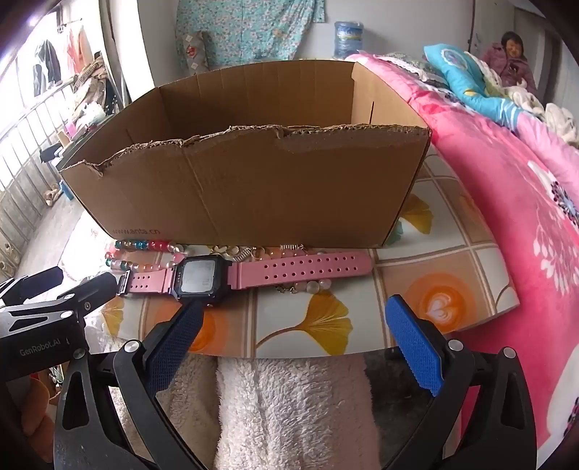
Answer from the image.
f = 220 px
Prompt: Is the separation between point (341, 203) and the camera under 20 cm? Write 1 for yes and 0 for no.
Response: 1

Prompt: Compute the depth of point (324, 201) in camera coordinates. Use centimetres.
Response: 13 cm

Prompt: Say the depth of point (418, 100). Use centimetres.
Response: 34 cm

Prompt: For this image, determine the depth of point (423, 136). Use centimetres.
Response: 9 cm

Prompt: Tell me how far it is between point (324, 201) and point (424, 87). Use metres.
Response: 0.51 m

